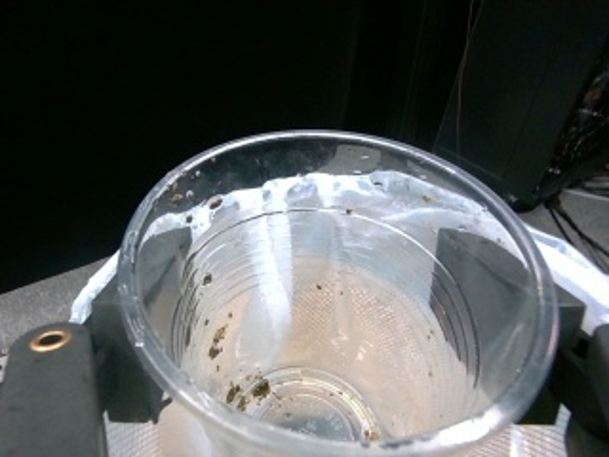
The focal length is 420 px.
> How far is the point at (343, 73) from me, looking through this camera, in m? Just the number.
1.42
> Determine the distance from the point at (90, 252) to the point at (564, 225). Give it in m. Just the number.
1.64
> From the camera, how far is the point at (90, 252), in m? Just the number.
1.14
